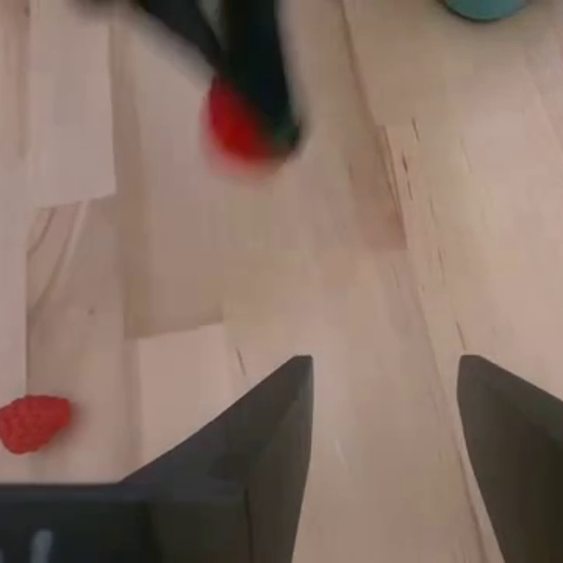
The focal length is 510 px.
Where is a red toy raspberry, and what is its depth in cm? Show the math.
Pixel: (33, 416)
Edge pixels: (21, 398), (47, 442)
Apparent span = sqrt((47 - 21)^2 + (442 - 398)^2) = 51 px
True span ≈ 2.1 cm
Depth = focal length * true span / apparent span = 510 * 2.1 / 51 = 21.0 cm
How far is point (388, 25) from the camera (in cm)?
29.4
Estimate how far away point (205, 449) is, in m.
0.065
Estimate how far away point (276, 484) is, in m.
0.071
